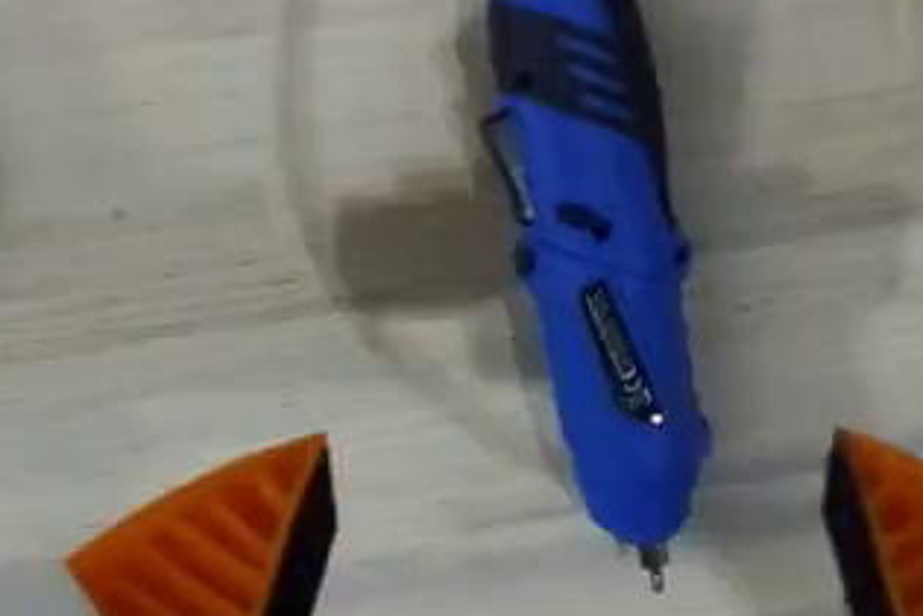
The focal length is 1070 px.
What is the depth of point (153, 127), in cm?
33.6
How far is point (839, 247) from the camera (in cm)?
36.7
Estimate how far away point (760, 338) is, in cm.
37.7
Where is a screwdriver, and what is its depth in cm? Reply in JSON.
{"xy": [584, 244], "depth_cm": 31.9}
